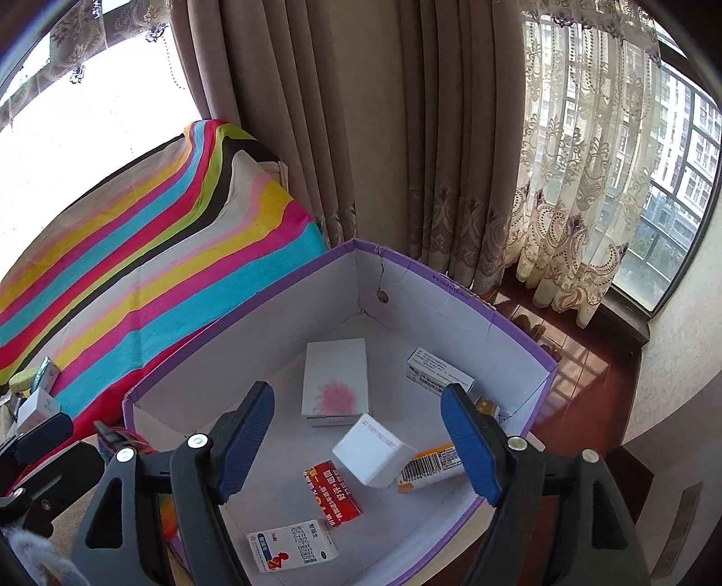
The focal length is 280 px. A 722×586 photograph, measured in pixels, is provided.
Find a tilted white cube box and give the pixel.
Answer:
(372,455)

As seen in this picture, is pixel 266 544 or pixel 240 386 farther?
pixel 240 386

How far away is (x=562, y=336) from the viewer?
81.3 cm

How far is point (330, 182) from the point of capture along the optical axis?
0.59 m

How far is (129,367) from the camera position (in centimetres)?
21.1

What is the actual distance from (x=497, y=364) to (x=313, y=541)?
0.22 meters

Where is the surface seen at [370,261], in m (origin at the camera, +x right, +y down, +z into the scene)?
(0.016, -0.056, 0.301)

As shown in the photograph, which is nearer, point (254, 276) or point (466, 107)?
point (254, 276)

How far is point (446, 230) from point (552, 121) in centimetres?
50.9

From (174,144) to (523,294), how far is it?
1231mm

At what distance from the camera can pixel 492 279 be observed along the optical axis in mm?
893

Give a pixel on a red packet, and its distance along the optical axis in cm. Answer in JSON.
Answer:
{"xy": [333, 494], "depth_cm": 19.1}

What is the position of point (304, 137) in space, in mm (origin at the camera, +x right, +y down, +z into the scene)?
(-101, -345, 466)

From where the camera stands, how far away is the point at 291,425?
0.908 ft

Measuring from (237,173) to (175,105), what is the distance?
42.1 cm

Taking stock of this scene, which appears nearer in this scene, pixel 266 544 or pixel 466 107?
pixel 266 544

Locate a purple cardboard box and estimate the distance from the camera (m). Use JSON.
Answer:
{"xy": [496, 342], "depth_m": 0.221}

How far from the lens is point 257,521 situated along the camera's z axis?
0.21 metres

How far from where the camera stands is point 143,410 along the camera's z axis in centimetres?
20.0

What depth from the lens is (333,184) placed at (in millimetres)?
599
